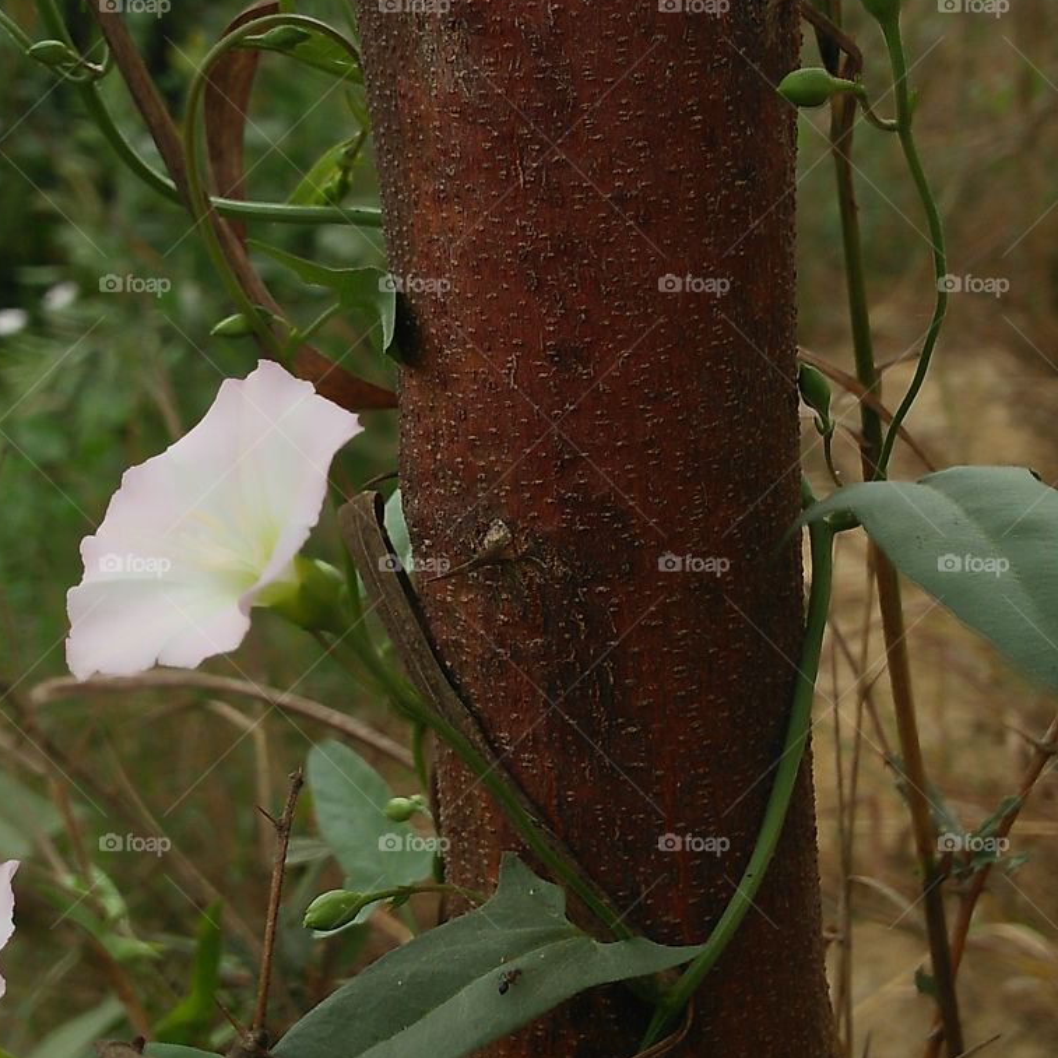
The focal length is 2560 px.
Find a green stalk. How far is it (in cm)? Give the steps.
Position in the image: (931, 234)
Opposite edges: (885, 474), (892, 23)
Size in pixels = √((892 − 885)² + (474 − 23)²) = 451 px
Actual size ≈ 4.7 cm
Depth = focal length × actual size ÷ size in pixels = 2560 × 4.7 ÷ 451 = 26.7 cm
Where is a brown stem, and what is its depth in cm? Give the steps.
Position in the image: (276, 907)
Opposite edges: (253, 1039), (299, 767)
Size in pixels = √((299 − 253)² + (1039 − 767)²) = 276 px
Actual size ≈ 2.5 cm
Depth = focal length × actual size ÷ size in pixels = 2560 × 2.5 ÷ 276 = 23.2 cm
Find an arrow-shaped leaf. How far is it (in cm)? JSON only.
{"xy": [445, 998], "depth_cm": 24.9}
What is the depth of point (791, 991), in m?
0.278
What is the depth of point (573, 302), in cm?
26.2
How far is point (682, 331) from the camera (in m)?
0.263
